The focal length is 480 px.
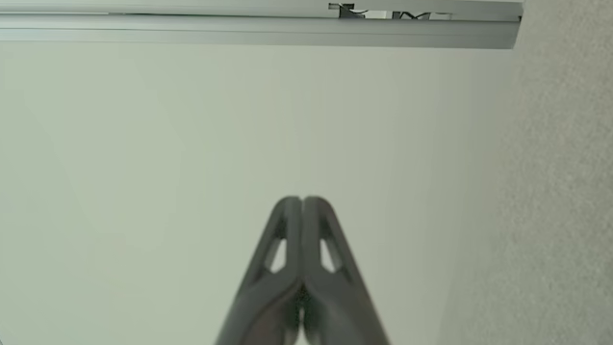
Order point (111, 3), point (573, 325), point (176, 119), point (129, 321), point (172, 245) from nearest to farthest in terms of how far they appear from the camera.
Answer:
point (573, 325)
point (111, 3)
point (176, 119)
point (172, 245)
point (129, 321)

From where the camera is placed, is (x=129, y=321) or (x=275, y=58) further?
(x=129, y=321)

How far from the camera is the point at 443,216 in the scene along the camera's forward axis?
0.830 meters

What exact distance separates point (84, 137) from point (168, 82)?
19.3 centimetres

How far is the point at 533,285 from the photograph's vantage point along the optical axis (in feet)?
0.984

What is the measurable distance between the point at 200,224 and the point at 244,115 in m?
0.251

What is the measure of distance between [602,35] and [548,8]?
3.22 inches

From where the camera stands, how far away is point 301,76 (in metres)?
0.708

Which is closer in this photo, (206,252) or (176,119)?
(176,119)

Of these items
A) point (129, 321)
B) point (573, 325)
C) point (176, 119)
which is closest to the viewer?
point (573, 325)

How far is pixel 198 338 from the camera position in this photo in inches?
42.46

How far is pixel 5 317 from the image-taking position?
1084 millimetres

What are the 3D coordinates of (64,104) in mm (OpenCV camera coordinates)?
(-391, -110, 764)

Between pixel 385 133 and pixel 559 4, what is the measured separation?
1.513 ft

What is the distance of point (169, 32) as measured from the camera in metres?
0.686

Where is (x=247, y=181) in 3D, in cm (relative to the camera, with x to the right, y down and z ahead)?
(-10.2, 1.5, 82.1)

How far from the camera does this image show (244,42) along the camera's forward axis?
2.247 ft

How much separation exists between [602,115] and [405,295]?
78.1 centimetres

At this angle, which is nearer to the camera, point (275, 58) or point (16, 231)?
point (275, 58)

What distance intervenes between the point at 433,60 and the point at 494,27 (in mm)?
90

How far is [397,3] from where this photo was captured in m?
0.640

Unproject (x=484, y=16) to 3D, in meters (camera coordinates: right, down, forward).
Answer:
(0.242, -0.213, 0.646)

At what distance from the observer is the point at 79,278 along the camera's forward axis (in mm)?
988
